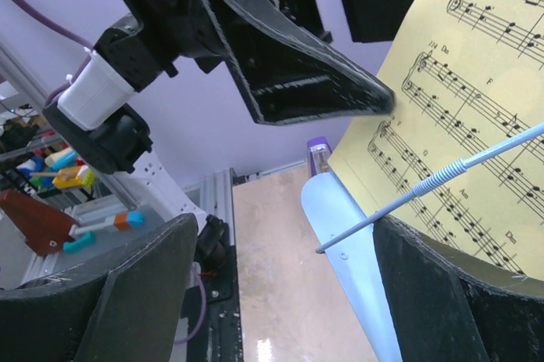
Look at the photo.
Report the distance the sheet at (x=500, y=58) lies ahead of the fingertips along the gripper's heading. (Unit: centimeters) 6
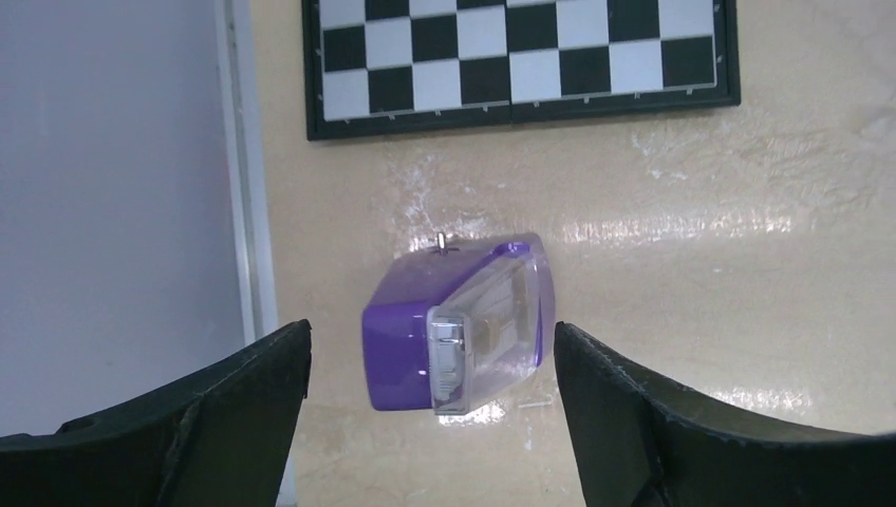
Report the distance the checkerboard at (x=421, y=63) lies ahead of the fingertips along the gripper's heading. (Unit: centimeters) 26
